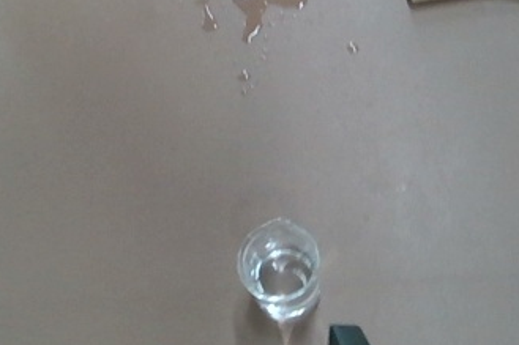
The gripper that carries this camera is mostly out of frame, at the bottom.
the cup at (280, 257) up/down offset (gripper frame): down by 6.8 cm
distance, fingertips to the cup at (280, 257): 26.7 cm
